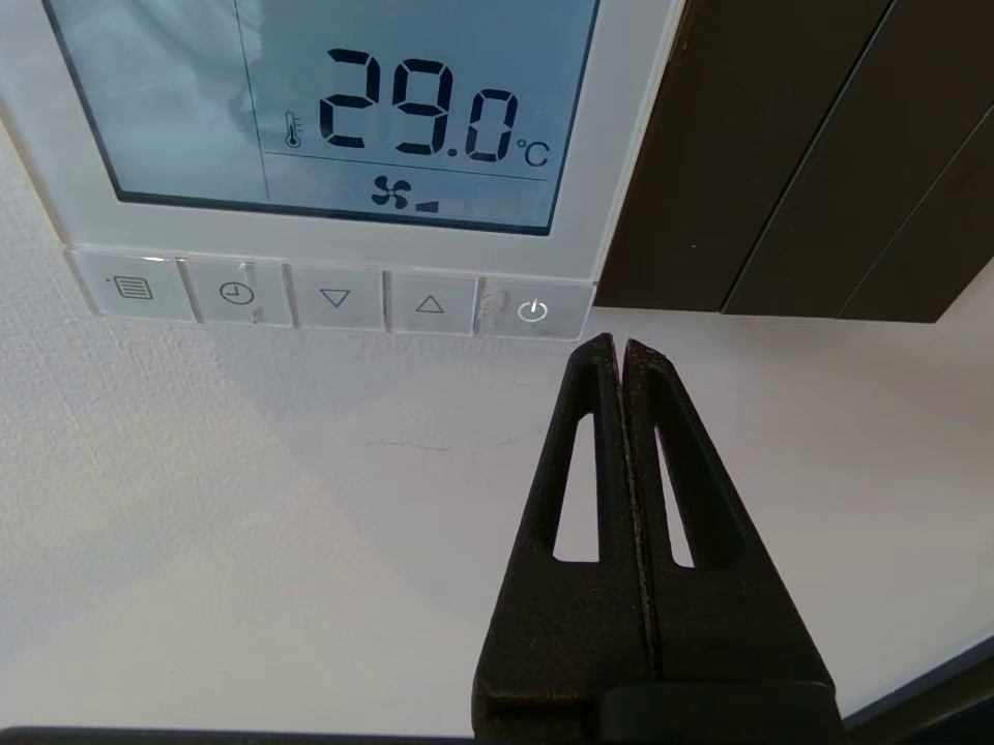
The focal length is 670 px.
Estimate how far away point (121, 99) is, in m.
0.08
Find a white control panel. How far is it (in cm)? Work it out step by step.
Position in the image: (626, 136)
Opposite edges: (29, 170), (633, 170)
Apparent size = 633 - 29 = 604 px
Real size ≈ 8.3 cm
Distance from the camera = focal length · real size / apparent size = 670 · 8.3 / 604 = 9.2 cm
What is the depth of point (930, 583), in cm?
30.9
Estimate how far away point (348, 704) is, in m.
0.30
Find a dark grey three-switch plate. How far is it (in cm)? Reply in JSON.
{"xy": [831, 155], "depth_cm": 11.1}
